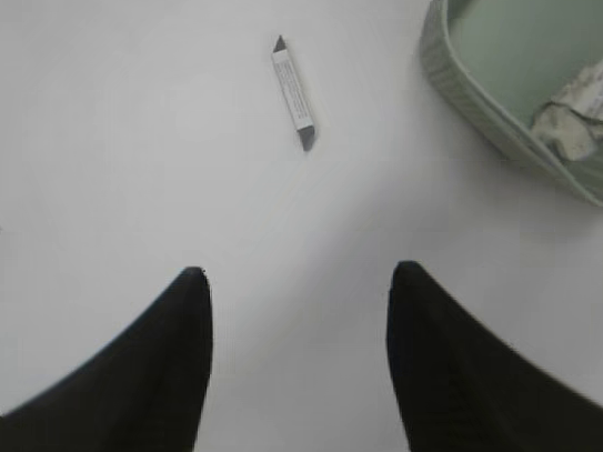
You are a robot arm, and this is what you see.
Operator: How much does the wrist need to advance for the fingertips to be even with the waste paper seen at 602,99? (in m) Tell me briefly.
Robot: That'd be 0.187 metres.
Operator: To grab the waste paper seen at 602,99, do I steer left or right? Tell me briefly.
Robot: Hmm, right.
